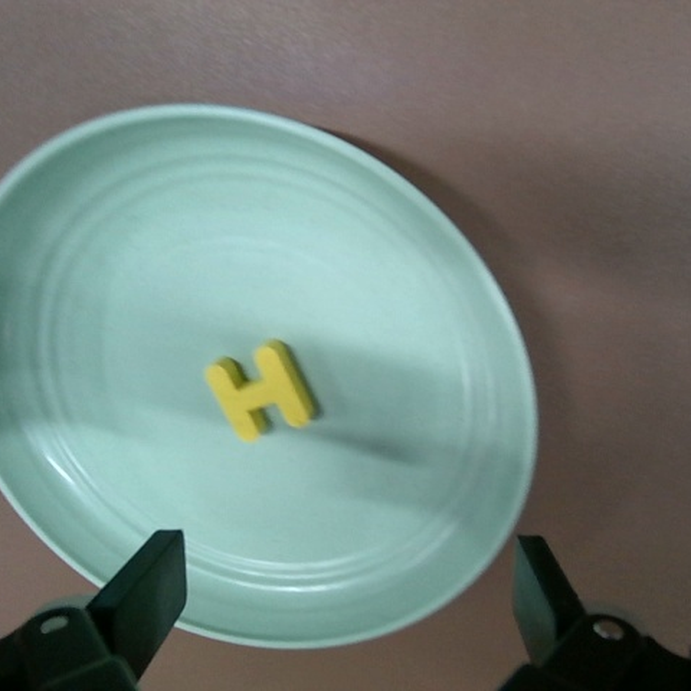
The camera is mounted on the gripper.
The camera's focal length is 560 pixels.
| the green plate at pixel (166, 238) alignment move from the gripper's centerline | Left: 2.5 inches; up: 3.9 inches. |
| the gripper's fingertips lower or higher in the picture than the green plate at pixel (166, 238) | Lower. |
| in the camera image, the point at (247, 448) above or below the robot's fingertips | Above. |
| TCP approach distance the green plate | 1.2 inches. |
